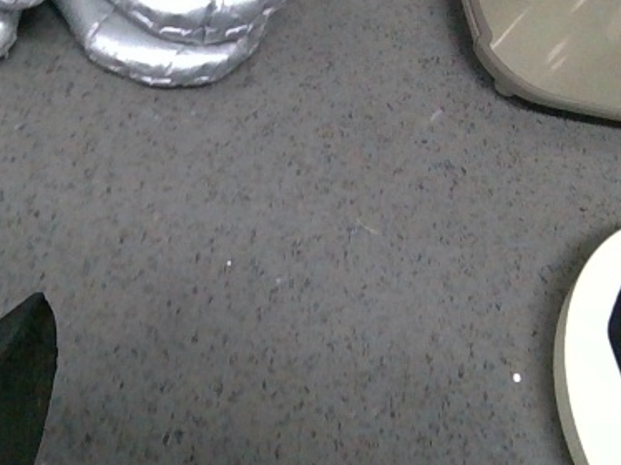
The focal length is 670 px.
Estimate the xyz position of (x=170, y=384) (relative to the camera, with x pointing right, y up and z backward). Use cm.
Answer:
(-5.2, -5.6, -24.6)

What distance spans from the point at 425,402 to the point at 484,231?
0.093 meters

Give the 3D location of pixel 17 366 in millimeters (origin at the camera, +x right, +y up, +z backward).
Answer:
(-38, -17, -85)

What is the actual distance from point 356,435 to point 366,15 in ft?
0.731

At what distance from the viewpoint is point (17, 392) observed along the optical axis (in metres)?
0.085

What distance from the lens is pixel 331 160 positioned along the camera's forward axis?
314 mm

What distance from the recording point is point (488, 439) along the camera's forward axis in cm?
28.2

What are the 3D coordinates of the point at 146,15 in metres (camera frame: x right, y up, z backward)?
(-0.069, 0.091, -0.270)

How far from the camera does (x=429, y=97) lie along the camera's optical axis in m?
0.353

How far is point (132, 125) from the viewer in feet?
0.935

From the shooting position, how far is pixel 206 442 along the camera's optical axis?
242 mm

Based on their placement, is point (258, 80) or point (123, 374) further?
point (258, 80)

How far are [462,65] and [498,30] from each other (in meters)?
0.038

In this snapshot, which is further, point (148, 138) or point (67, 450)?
point (148, 138)

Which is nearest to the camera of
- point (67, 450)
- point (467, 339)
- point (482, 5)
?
point (67, 450)

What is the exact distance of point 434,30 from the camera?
376 mm

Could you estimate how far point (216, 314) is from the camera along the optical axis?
0.863ft

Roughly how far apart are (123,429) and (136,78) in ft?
0.486

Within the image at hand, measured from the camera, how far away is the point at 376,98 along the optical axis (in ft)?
1.116

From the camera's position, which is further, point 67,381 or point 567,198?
point 567,198

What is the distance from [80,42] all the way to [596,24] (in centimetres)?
23.5

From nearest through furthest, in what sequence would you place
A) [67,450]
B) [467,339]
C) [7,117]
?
[67,450] < [7,117] < [467,339]

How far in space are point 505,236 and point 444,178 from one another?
4.1 cm
